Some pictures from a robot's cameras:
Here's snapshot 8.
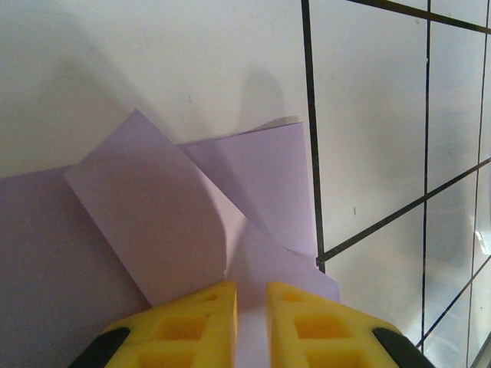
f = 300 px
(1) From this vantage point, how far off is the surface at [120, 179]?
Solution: about 7.0 cm
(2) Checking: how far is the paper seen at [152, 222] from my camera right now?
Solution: about 7.7 cm
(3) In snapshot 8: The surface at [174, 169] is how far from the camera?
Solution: about 7.9 cm
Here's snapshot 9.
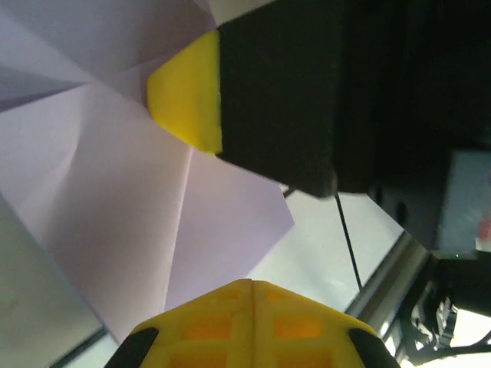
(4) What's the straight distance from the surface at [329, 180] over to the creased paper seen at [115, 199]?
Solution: about 7.2 cm
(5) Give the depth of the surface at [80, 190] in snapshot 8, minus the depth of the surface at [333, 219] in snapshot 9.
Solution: -12.5 cm
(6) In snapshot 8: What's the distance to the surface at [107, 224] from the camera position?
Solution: about 7.0 cm
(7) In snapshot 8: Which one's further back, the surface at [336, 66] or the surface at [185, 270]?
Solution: the surface at [336, 66]
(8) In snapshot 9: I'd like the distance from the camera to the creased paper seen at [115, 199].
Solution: about 10.5 cm
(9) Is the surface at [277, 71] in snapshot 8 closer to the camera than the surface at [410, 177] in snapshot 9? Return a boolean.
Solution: false
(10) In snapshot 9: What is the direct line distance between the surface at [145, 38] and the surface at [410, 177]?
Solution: about 9.9 cm
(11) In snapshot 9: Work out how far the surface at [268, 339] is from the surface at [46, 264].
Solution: about 7.3 cm
